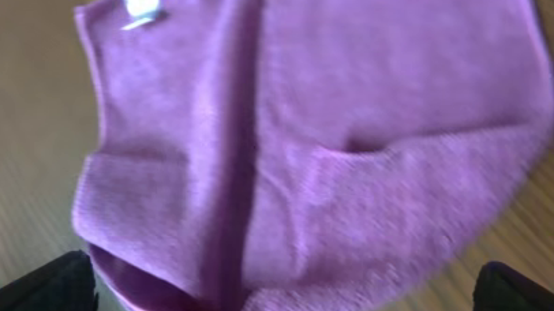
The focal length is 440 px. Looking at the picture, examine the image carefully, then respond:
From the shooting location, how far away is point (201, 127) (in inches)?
11.44

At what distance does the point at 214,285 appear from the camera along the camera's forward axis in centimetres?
25.9

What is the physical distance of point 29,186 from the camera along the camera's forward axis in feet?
1.074

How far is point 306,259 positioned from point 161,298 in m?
0.085

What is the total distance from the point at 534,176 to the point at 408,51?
97 mm

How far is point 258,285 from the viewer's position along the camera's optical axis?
272 mm

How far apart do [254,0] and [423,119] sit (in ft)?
0.436

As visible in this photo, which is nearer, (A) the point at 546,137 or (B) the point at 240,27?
(A) the point at 546,137

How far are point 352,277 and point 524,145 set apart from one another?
0.119 metres

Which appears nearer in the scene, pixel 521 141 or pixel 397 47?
pixel 521 141

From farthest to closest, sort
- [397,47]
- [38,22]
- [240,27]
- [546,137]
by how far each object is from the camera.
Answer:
[38,22] → [240,27] → [397,47] → [546,137]

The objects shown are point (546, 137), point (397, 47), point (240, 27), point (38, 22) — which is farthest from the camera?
point (38, 22)

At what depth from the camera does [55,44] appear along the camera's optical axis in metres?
0.332

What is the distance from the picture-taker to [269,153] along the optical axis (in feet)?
0.907

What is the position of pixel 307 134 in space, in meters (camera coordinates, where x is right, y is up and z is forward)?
(0.019, 0.013, 0.270)

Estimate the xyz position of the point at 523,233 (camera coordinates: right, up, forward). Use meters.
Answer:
(0.130, -0.041, 0.233)

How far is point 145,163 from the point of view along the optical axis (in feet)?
0.915

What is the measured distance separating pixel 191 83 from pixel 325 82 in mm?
91

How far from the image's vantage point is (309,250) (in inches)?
10.42

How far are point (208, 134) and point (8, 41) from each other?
0.193m

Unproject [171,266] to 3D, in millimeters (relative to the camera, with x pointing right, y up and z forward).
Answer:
(-59, -62, 252)

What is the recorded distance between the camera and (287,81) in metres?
0.277

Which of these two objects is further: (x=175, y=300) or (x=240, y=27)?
(x=240, y=27)
